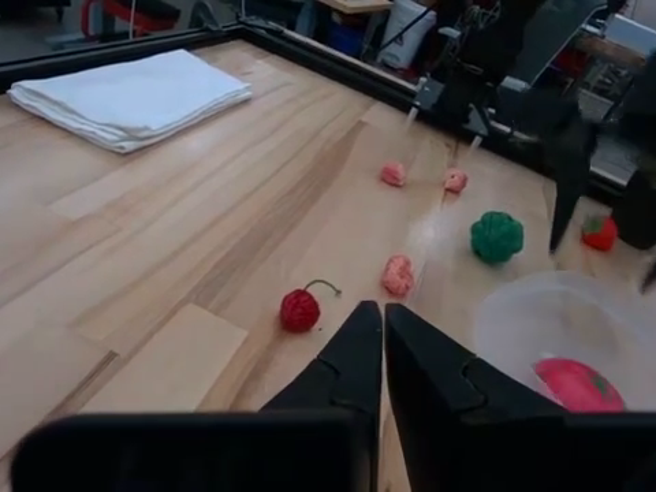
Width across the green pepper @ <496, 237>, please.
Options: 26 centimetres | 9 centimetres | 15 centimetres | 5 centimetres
5 centimetres
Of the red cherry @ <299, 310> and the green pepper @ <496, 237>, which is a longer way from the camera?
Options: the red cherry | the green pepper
the green pepper
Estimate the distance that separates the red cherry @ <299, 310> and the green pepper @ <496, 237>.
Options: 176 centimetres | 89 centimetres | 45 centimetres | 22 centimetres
22 centimetres
